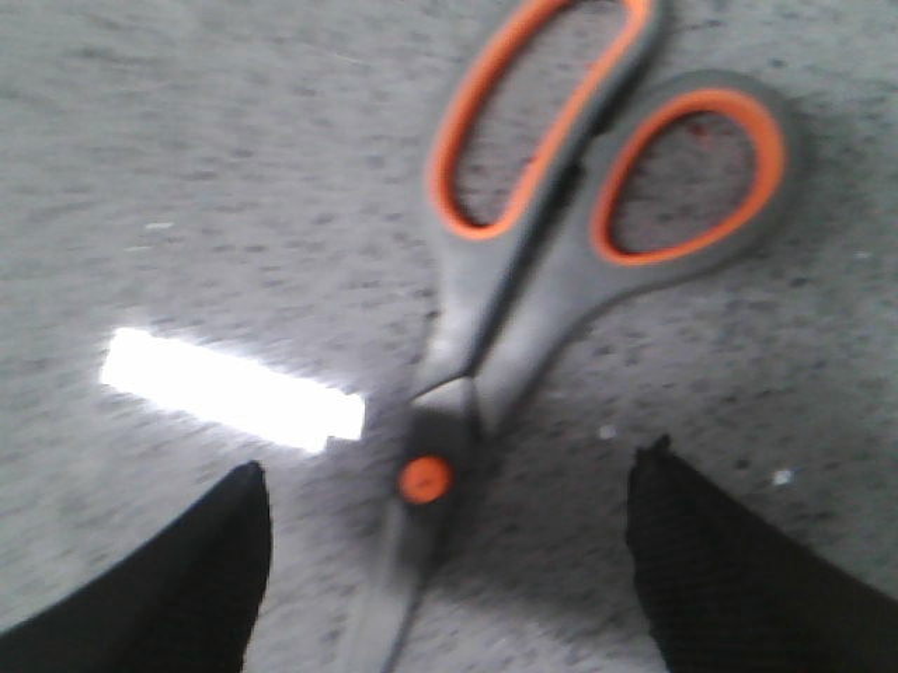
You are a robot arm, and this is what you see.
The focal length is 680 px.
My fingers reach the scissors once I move 1.3 centimeters to the right, 2.3 centimeters up and 4.4 centimeters forward.
